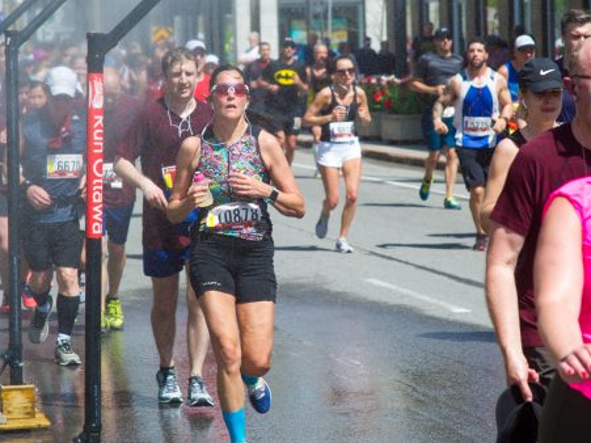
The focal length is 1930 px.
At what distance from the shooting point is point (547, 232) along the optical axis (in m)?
4.56

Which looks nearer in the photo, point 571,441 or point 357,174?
point 571,441

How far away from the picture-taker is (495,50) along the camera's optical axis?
828 inches

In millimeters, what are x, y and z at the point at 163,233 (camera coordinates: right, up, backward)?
(-687, -64, -10046)

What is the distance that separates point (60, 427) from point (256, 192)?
1909mm

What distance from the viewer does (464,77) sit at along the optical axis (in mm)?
18887

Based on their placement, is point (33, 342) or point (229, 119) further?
point (33, 342)

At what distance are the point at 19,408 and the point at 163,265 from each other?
1058 mm

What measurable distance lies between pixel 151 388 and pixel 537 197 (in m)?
5.59

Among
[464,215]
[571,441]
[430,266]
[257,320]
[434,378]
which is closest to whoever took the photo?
[571,441]

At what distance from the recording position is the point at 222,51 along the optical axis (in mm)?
68316

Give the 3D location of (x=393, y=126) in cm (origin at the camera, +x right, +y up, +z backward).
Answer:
(170, 164, -3332)

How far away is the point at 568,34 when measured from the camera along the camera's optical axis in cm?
928

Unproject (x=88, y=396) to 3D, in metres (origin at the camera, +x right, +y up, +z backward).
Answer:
(-0.80, -0.68, -7.54)

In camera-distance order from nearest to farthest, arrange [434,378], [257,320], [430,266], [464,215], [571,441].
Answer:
[571,441] < [257,320] < [434,378] < [430,266] < [464,215]

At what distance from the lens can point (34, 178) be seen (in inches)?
480

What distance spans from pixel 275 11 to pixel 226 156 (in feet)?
185

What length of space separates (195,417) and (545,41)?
29753 millimetres

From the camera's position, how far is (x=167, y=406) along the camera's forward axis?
10.2 meters

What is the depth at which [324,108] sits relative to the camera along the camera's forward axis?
18.7 m

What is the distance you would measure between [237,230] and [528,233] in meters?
3.08

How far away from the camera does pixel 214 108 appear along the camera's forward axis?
8813mm

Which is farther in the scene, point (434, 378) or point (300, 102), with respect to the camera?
point (300, 102)
